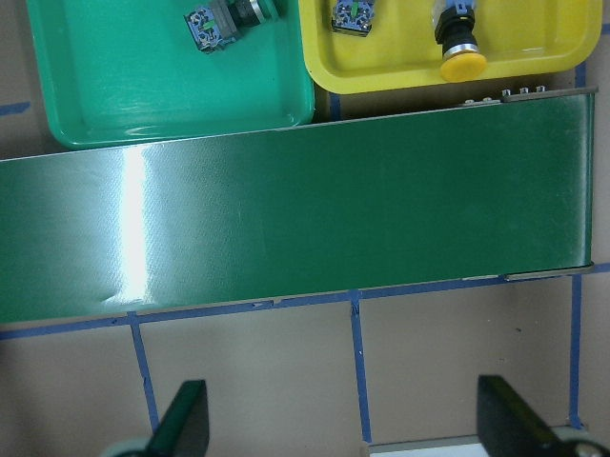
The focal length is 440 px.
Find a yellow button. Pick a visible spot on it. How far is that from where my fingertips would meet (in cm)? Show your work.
Where the fingertips would meet: pixel (339, 388), depth: about 16.0 cm
Yellow button: pixel (462, 67), depth: about 37.3 cm
Forward = object depth - fingertip depth = 37.3 - 16.0 = 21.3 cm
Right of the fingertips: about 11.9 cm
Down from the fingertips: about -19.4 cm
Distance = sqrt(forward^2 + right^2 + down^2) = sqrt(21.3^2 + 11.9^2 + (-19.4)^2) = 31.2 cm
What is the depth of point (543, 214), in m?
0.386
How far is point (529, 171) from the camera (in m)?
0.378
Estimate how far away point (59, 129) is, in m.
0.417
